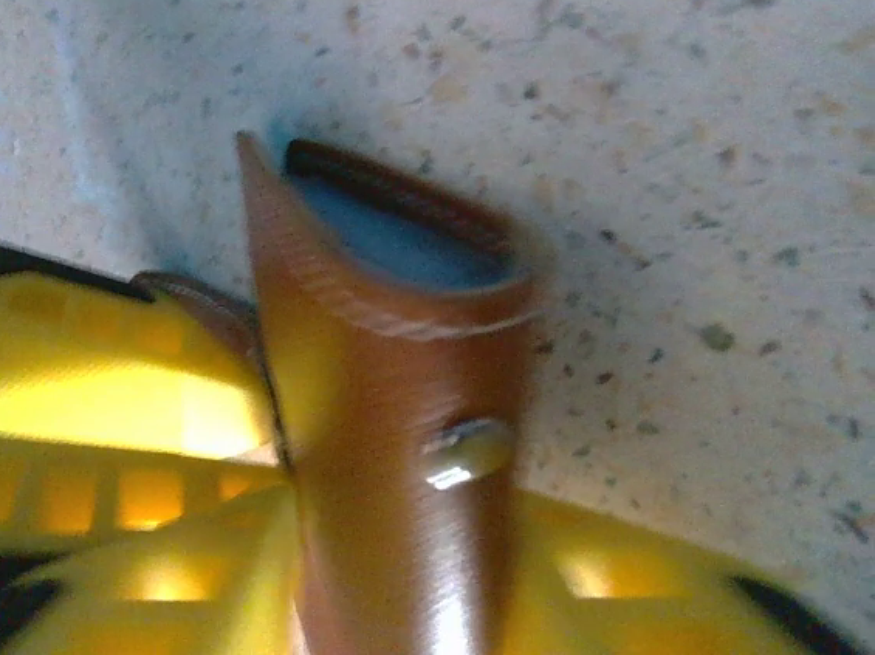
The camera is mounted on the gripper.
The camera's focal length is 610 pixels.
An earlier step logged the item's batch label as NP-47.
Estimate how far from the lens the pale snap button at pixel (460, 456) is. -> About 72 mm.
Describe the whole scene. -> A shiny brown item, curved over with an open end and a rounded metallic fastener on it, is held between yellow gripper fingers. Behind it is a pale surface with scattered dark and tan flecks. The image is somewhat blurry.
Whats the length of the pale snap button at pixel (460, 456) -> I'd guess 11 mm.
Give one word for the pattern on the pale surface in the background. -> Speckled
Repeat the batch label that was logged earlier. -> The batch label logged earlier was NP-47.
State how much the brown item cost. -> I can't tell what the brown item cost from a photo.
